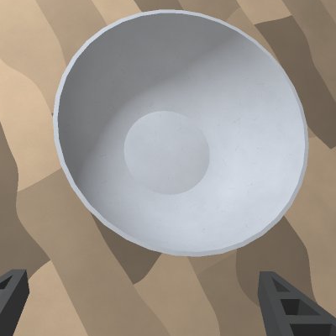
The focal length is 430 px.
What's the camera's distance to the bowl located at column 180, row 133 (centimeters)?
From where the picture was taken, the bowl located at column 180, row 133 is about 37.3 centimeters away.
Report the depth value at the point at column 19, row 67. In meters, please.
Looking through the camera, the point at column 19, row 67 is about 0.362 meters away.
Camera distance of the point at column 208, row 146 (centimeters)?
The point at column 208, row 146 has a depth from the camera of 37.5 centimeters.
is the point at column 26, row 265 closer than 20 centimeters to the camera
no
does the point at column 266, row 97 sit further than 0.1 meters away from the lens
yes
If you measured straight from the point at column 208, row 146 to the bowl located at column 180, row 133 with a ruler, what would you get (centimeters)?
In the real scene, the point at column 208, row 146 and the bowl located at column 180, row 133 are separated by 2.7 centimeters, point to point.
